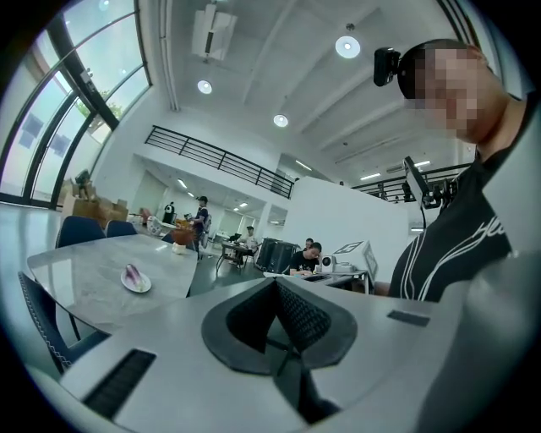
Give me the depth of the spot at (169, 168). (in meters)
4.070 meters

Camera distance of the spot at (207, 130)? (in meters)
4.167 meters

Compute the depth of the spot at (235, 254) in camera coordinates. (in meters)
3.313 meters

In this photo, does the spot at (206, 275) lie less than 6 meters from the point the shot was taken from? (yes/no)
Yes

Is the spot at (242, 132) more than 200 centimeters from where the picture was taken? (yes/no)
Yes

